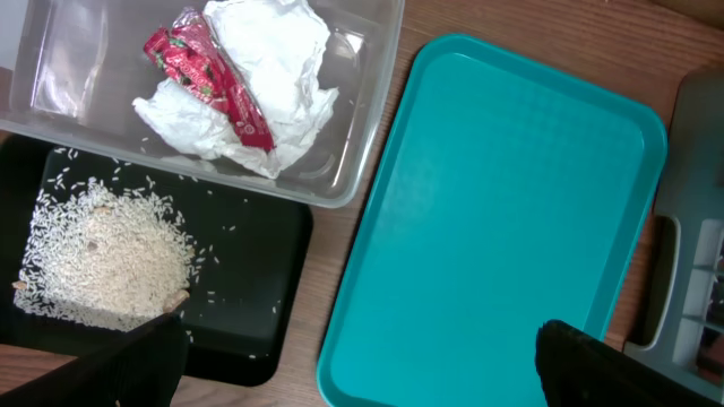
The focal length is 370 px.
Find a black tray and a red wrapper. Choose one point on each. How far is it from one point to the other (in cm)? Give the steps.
Black tray: pixel (238, 327), depth ≈ 37.5 cm
Red wrapper: pixel (179, 49), depth ≈ 31.4 cm
Gap across the image ≈ 26.1 cm
Depth gap = 37.5 − 31.4 = 6.1 cm
Total distance = √(gap across the image² + depth gap²) = √(26.1² + 6.1²) = 26.8 cm
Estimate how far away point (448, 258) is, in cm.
39.8
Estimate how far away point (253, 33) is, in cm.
33.0
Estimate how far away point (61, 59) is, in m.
0.34
